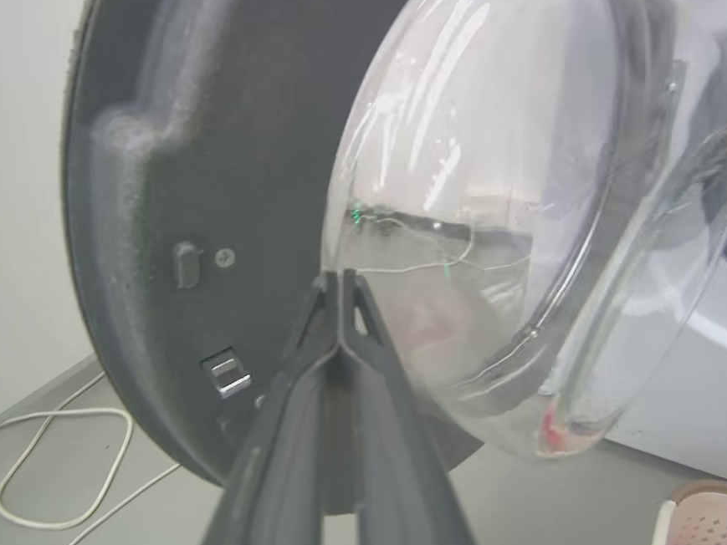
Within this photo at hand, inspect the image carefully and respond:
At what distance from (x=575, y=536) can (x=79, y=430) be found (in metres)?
0.841

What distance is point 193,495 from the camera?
25.33 inches

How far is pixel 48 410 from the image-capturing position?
0.789 m

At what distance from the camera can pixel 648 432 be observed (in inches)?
23.14

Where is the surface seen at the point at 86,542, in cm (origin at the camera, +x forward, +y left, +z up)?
(58.3, 40.6, -39.9)

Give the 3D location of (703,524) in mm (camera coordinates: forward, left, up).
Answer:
(436, -361, -268)

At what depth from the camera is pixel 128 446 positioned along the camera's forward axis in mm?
720

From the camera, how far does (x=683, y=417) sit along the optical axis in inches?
21.59

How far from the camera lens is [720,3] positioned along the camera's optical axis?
351 millimetres

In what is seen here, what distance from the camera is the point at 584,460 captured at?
2.085 feet

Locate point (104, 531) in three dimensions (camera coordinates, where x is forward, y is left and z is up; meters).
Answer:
(0.596, 0.385, -0.388)

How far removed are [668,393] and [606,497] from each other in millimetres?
175

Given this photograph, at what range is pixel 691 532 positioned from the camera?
43.6 cm

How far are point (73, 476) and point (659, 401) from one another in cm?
90.9

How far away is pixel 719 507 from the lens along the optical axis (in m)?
0.430

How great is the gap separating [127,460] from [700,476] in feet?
2.916
